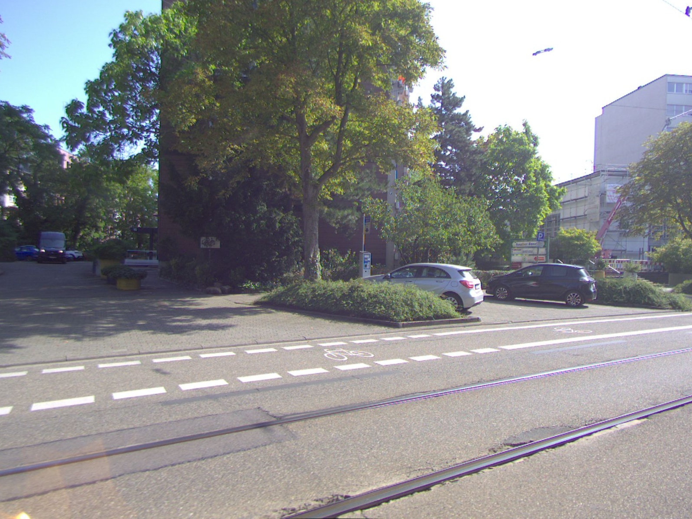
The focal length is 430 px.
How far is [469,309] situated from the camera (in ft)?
43.6

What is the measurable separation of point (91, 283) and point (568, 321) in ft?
57.3

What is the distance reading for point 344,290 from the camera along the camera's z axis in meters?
11.2

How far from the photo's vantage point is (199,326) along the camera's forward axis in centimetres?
893

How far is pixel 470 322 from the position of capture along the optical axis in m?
10.9

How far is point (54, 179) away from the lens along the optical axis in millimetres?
54120

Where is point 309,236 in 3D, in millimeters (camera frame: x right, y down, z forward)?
(-1107, -672, 12783)

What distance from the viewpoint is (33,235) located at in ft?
175

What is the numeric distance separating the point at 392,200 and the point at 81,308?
55.5 feet

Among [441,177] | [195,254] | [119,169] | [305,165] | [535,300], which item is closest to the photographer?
[305,165]

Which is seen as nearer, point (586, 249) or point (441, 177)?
point (441, 177)

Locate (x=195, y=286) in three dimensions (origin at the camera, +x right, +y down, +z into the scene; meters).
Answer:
(-6.02, 1.06, 16.85)

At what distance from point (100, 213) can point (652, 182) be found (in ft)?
221

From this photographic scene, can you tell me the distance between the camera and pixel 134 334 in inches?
315

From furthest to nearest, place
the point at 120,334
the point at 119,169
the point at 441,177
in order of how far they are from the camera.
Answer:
1. the point at 441,177
2. the point at 119,169
3. the point at 120,334

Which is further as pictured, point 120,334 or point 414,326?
point 414,326

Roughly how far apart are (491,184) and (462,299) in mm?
28617

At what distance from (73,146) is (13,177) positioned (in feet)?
143

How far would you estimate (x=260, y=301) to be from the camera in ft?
41.3

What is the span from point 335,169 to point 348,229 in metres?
7.49

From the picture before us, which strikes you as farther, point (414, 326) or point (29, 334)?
point (414, 326)

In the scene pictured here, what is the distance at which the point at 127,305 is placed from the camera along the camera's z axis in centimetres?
1160

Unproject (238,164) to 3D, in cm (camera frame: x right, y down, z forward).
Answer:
(-402, -340, 1586)
